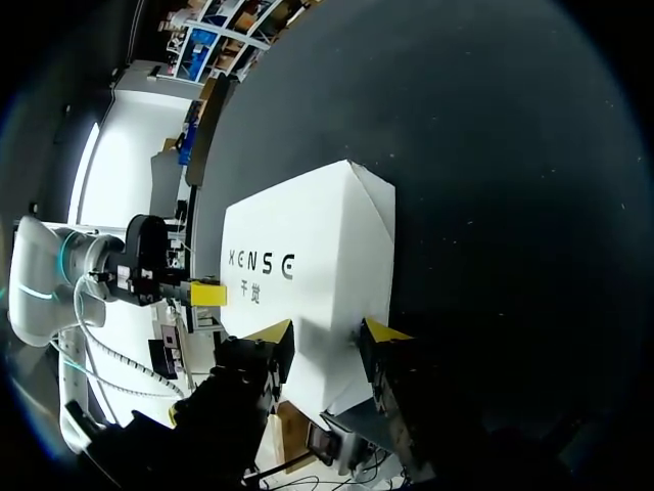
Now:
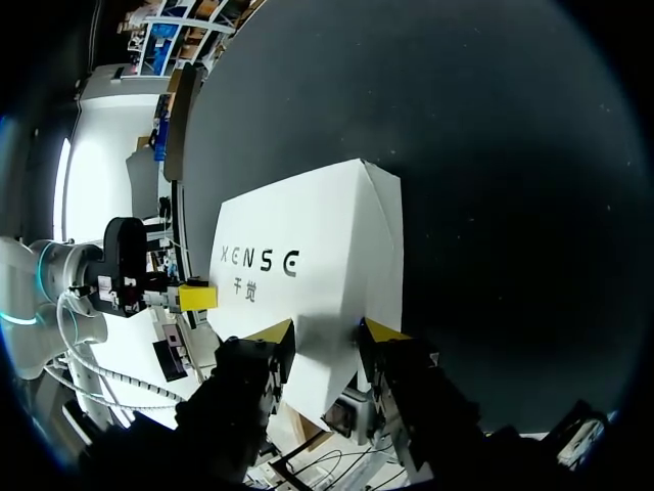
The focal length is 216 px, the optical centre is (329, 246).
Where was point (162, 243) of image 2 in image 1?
[173, 245]
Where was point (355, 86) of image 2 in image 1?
[363, 96]
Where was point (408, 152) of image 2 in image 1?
[406, 157]
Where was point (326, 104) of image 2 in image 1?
[335, 114]
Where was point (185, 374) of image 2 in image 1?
[175, 377]
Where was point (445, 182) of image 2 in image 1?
[441, 185]
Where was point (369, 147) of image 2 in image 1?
[369, 153]
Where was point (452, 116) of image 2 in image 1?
[451, 119]
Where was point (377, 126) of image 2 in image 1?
[379, 132]
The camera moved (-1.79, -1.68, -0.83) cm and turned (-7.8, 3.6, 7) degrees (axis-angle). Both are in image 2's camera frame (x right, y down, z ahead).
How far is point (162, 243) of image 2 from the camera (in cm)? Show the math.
In image 1: (173, 245)
Lens distortion: too large to triangulate
Estimated depth ≈ 109.4 cm
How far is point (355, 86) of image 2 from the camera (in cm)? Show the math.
In image 1: (363, 96)
Lens distortion: too large to triangulate
Estimated depth ≈ 13.8 cm
